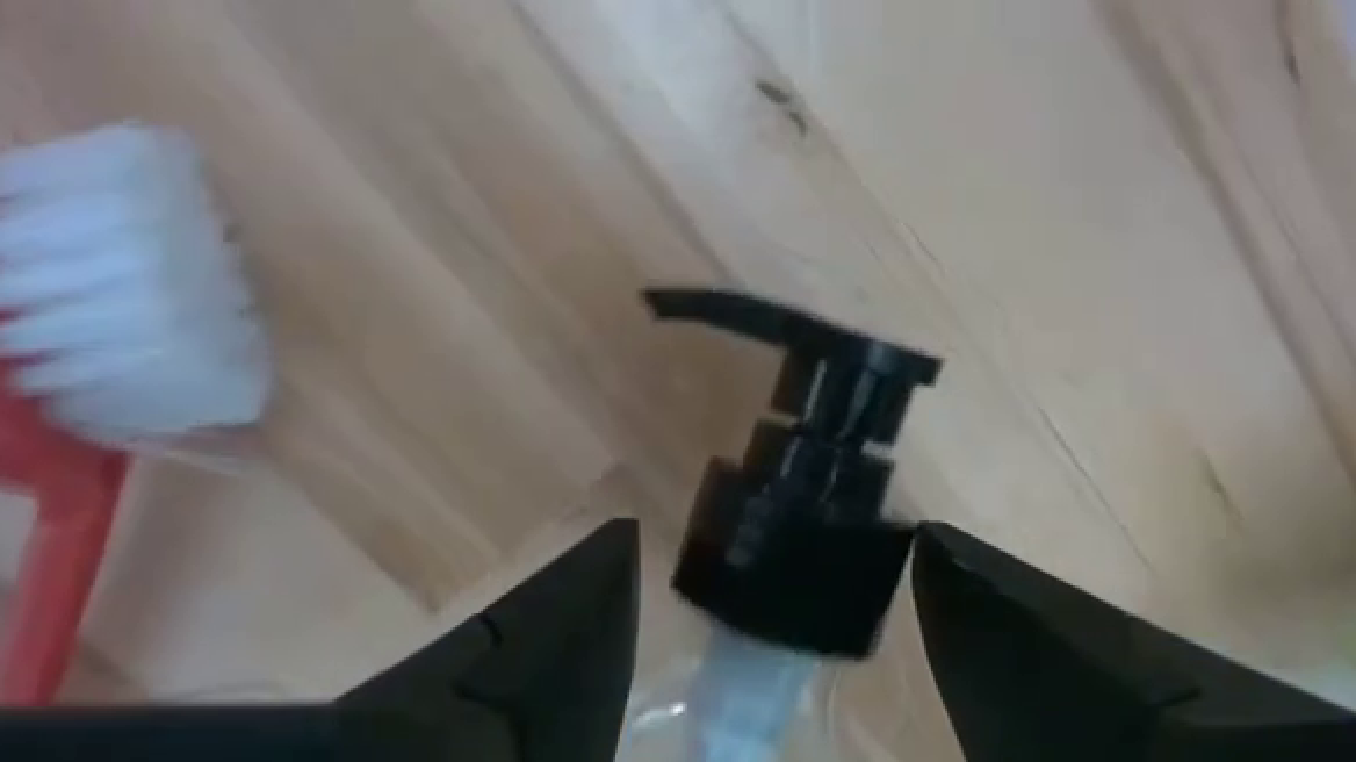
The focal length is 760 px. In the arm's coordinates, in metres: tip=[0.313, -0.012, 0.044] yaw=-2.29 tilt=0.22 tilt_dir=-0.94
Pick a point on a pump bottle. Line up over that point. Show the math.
Pump bottle: pixel (790, 523)
Spot straight below the gripper: (782, 552)
Gap right in the image: about 0.000 m
Gap up in the image: about 0.006 m
Image right, in the arm's axes = (cos(yaw), sin(yaw)) = (cos(-2.29), sin(-2.29)) = (-0.659, -0.752)
Image up, in the arm's axes = (-sin(yaw), cos(yaw)) = (0.752, -0.659)
Move = gap right * image right + gap up * image up = 0.000 * (-0.659, -0.752) + 0.006 * (0.752, -0.659) = (0.005, -0.004) m
Target = tip + move = (0.313, -0.012) + (0.005, -0.004) = (0.318, -0.016) m
Length of the move = sqrt(0.005^2 + (-0.004)^2) = 0.006 m
Lined up before moving (within 0.02 m)? 0.006 < 0.02, so yes
